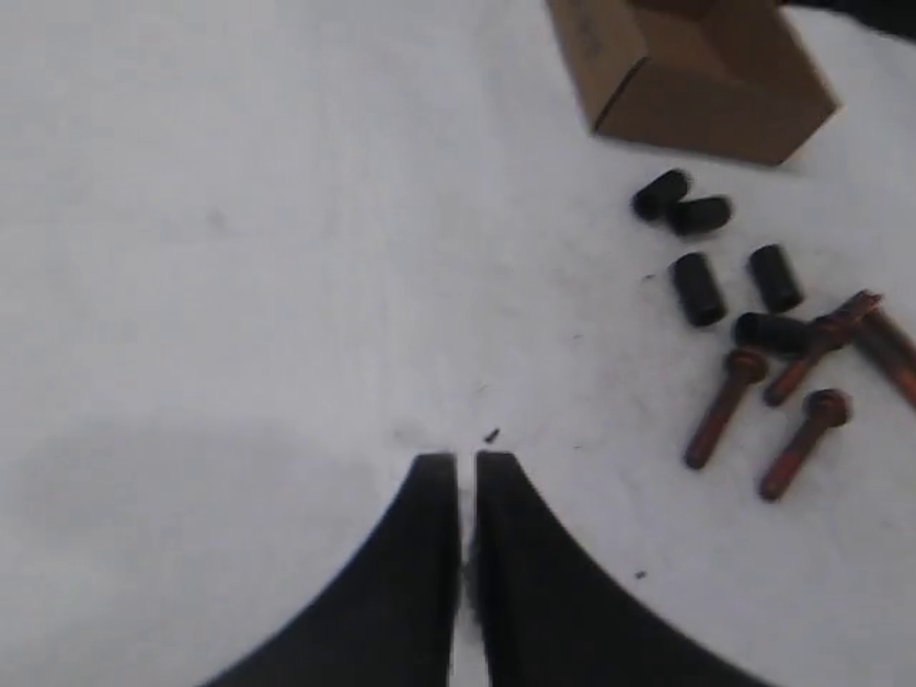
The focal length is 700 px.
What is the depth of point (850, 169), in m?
0.500
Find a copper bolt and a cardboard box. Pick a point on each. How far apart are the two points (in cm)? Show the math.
Copper bolt: pixel (835, 329), depth ≈ 36.8 cm
Cardboard box: pixel (713, 78), depth ≈ 38.3 cm
Difference in the image plane ≈ 14.7 cm
Depth difference = 38.3 - 36.8 = 1.5 cm
Total distance = sqrt(difference in the image plane^2 + depth difference^2) = sqrt(14.7^2 + 1.5^2) = 14.8 cm
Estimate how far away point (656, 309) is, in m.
0.344
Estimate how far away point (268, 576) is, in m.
0.211
